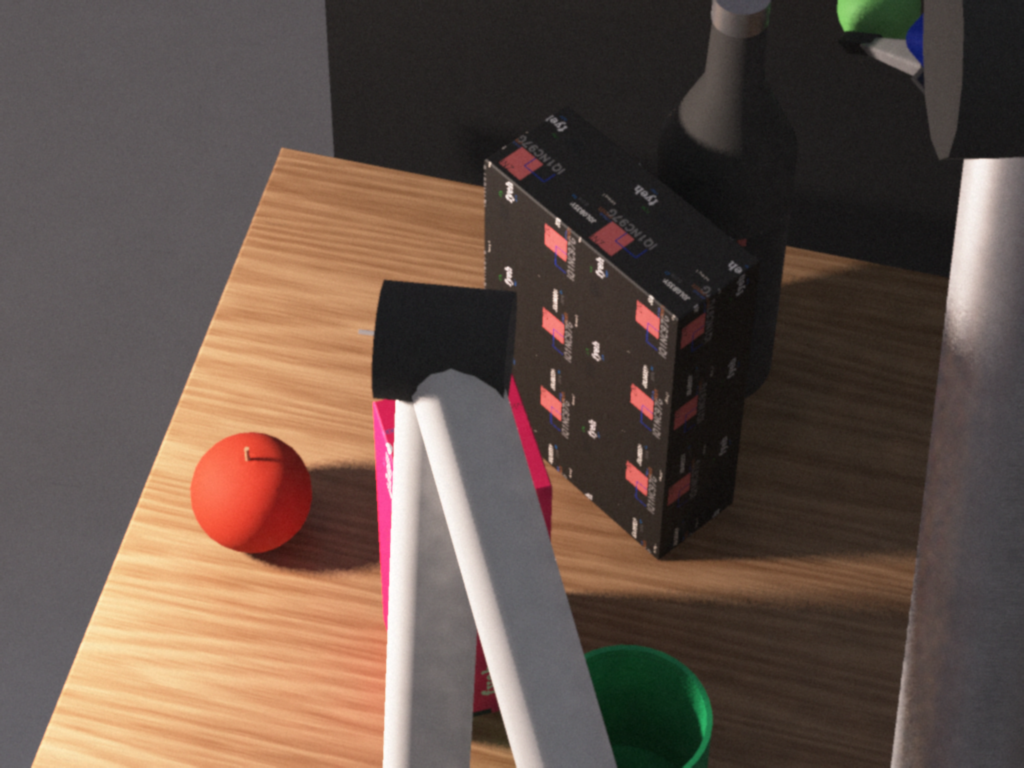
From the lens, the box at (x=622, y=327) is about 5.1 ft away.
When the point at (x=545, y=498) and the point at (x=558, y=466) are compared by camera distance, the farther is the point at (x=558, y=466).
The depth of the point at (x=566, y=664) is 4.1 ft.
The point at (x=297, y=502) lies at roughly 5.4 ft from the camera.
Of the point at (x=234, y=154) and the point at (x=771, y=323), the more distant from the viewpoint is the point at (x=234, y=154).
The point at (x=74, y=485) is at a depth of 9.2 ft.
